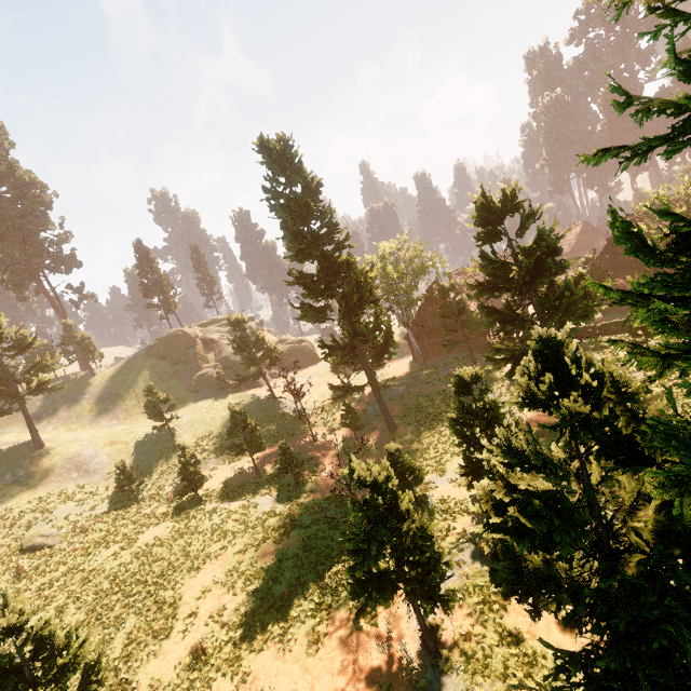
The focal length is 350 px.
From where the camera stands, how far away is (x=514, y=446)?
570cm

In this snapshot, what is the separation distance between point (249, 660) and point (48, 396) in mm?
50634

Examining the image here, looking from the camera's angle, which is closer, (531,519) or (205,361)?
(531,519)

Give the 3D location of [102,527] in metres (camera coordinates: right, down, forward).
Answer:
(-16.39, 12.25, 23.27)

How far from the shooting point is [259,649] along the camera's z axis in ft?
40.3

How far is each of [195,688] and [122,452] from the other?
27994mm

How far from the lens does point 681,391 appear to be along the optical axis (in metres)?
17.7

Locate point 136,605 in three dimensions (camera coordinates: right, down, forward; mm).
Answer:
(-9675, 12025, 16000)

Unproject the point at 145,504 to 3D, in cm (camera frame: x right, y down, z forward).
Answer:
(-1532, 1218, 2642)

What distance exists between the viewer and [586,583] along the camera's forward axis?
6039 mm

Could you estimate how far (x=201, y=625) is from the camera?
47.5 ft

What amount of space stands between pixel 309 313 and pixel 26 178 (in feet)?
196

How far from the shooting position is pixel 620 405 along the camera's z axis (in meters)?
4.18

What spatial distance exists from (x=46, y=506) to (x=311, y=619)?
26.5m

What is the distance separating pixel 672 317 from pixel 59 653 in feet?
50.4

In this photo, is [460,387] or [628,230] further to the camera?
[460,387]

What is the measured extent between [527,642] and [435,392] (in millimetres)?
22664

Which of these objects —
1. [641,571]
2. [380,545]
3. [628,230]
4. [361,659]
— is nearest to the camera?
[628,230]

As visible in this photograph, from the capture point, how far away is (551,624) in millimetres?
9703

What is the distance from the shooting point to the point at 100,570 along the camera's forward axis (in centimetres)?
1877

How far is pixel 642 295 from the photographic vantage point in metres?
3.20

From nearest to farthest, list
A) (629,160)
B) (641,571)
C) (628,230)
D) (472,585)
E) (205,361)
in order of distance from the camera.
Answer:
(628,230)
(629,160)
(641,571)
(472,585)
(205,361)

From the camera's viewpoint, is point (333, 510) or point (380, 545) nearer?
point (380, 545)
